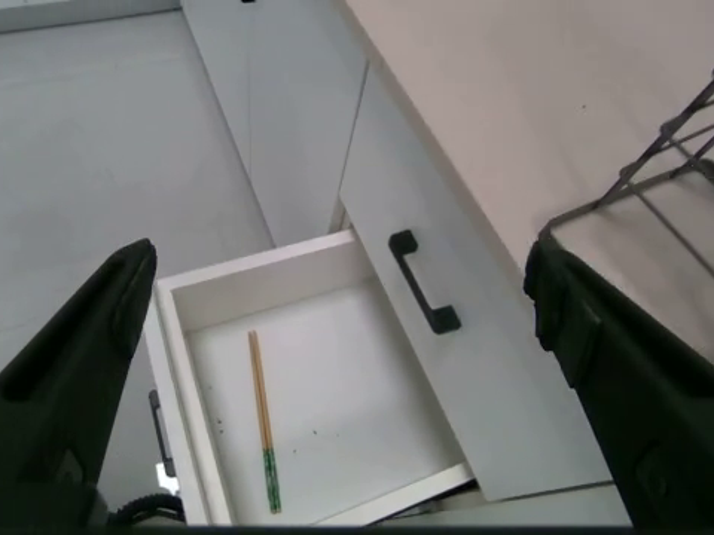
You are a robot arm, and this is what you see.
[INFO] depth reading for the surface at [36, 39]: 139.7 centimeters.
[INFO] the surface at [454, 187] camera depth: 34.2 centimeters.
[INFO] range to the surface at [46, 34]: 140.6 centimeters.
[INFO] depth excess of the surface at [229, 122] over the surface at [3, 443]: 117.0 centimeters.
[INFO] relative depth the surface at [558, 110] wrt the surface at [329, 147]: -21.1 centimeters.
